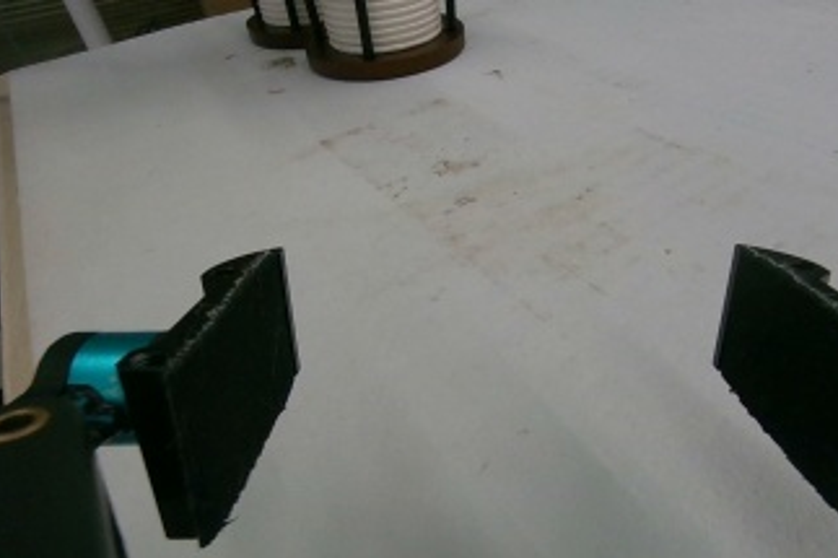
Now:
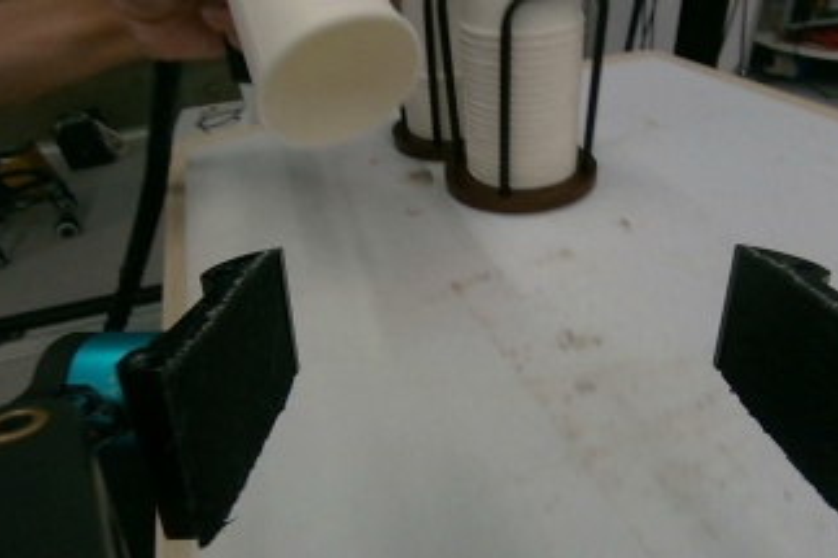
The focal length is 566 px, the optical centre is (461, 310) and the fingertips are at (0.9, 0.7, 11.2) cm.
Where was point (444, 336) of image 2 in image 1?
[317, 183]
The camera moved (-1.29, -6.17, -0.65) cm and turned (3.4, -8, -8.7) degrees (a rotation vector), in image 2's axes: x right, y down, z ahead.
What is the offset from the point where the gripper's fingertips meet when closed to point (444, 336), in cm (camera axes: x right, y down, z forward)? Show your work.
Match in image 1: (317, 183)
Lens distortion: small
Corrected for the turn = (317, 183) rotated by (-3.4, 8, 8.7) degrees = (417, 207)
Shift in y = 207 - 336 = -129 px
Pixels from centre = 207 - 310 = -103 px
Depth = (focal length · move down - pixels from centre · move ahead) / shift = (566 · (-6.17) - (-103) · (-0.65)) / (-129) = (-3492.22 - 66.95) / (-129) = -3559.17 / (-129) = 27.6 cm
Right of the camera = (x - centre x) · depth / focal length = (444 - 461) · 27.6 / 566 = -0.8 cm
Down from the camera = (y - centre y) · depth / focal length = (336 - 310) · 27.6 / 566 = 1.3 cm
Offset = (right, down, depth) - fingertips = (-0.8, 1.3, 27.6) - (0.9, 0.7, 11.2) = (-1.7, 0.6, 16.4) cm
Between the fingers? no
